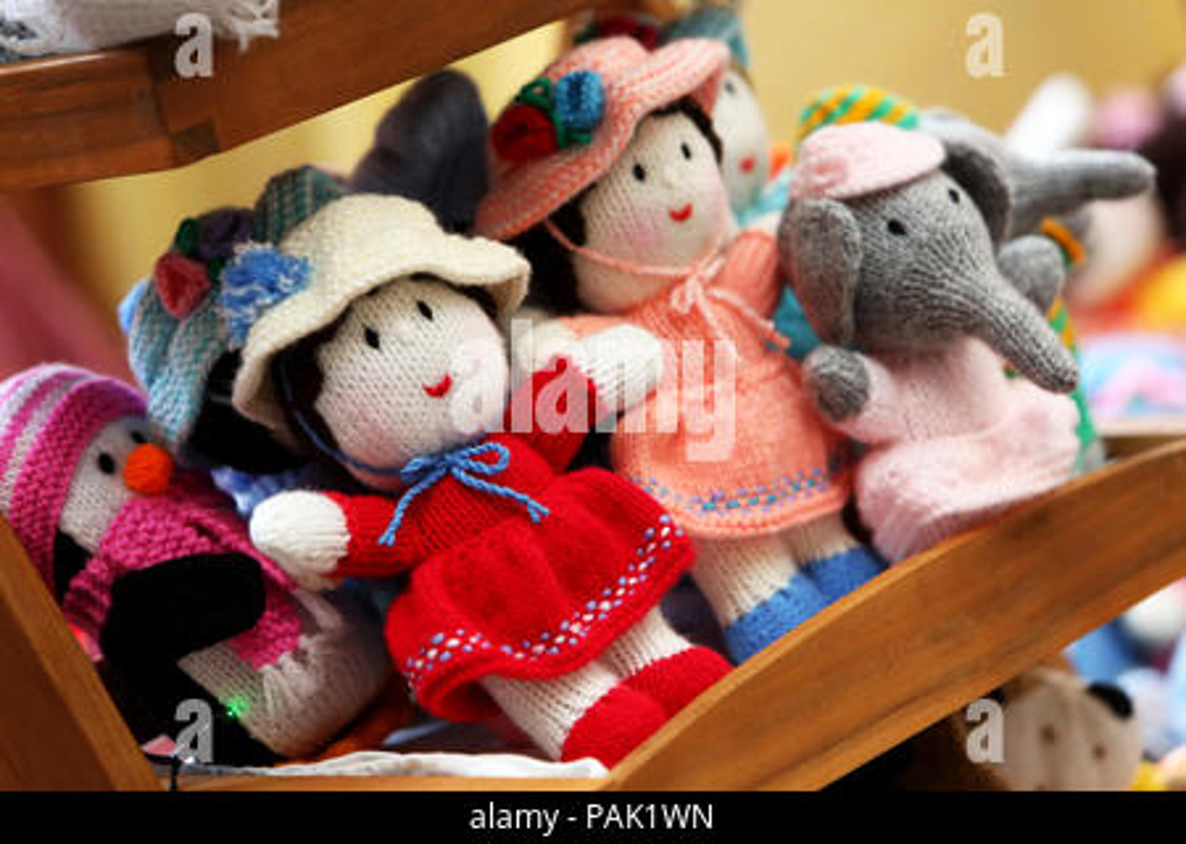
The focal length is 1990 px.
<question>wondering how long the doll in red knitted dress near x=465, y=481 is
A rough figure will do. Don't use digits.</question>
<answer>twenty-five centimetres</answer>
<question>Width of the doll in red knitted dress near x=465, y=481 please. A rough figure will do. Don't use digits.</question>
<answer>seventeen centimetres</answer>
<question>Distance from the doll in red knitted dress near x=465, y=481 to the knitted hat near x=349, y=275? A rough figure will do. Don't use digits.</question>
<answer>ten centimetres</answer>
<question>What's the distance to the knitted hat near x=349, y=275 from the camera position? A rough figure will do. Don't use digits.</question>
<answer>eighty centimetres</answer>
